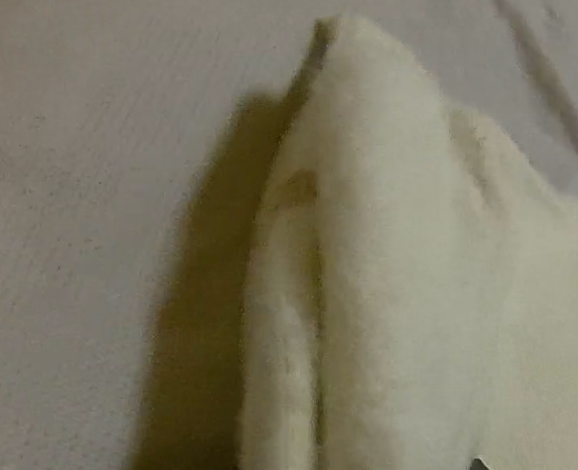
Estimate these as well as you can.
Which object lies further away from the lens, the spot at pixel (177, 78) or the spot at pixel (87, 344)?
spot at pixel (177, 78)

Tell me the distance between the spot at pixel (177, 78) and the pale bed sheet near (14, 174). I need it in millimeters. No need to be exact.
76

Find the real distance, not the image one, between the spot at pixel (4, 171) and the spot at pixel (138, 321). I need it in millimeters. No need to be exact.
60

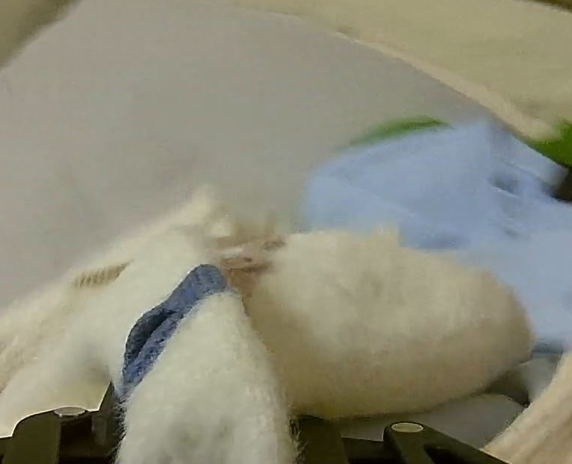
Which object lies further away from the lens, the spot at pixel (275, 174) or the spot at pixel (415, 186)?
spot at pixel (275, 174)

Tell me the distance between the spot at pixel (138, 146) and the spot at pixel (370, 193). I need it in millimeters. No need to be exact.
342

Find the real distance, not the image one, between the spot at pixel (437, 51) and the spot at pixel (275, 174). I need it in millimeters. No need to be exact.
228

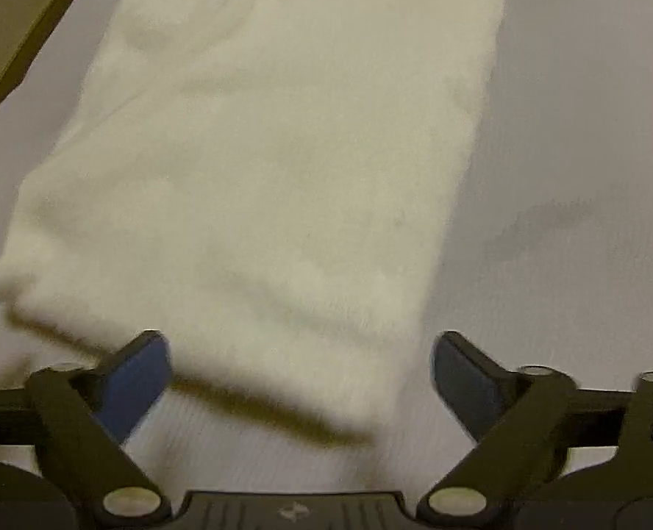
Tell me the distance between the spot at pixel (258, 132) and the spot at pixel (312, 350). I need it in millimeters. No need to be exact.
119

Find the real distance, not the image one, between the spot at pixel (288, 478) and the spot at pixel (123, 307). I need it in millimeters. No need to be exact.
115

